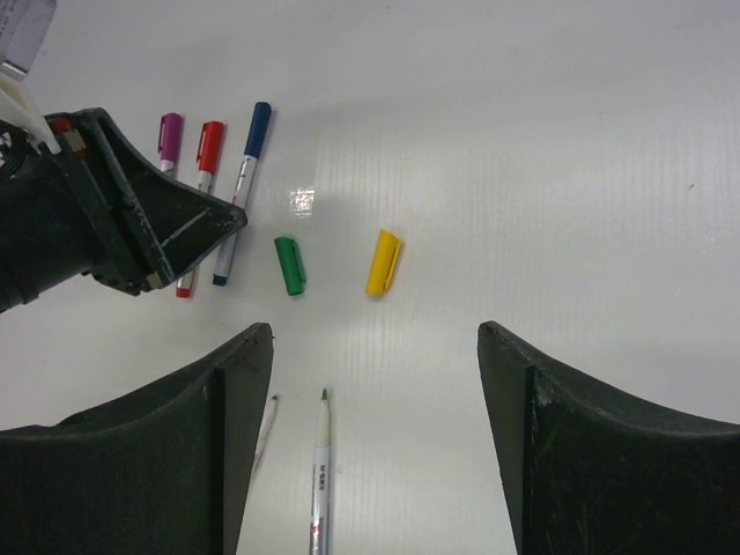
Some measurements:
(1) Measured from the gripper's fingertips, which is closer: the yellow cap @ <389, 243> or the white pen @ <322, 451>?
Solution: yellow cap
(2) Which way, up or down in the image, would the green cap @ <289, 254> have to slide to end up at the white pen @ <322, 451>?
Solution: down
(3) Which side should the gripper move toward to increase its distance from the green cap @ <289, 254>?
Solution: right
